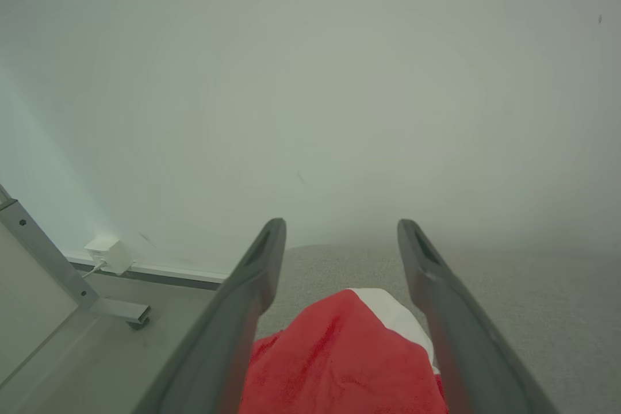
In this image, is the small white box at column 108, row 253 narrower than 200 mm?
Yes
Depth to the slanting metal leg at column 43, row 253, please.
~58.5 cm
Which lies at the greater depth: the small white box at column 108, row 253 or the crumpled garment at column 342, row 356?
The small white box
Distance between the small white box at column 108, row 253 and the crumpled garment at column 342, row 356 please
~74.7 cm
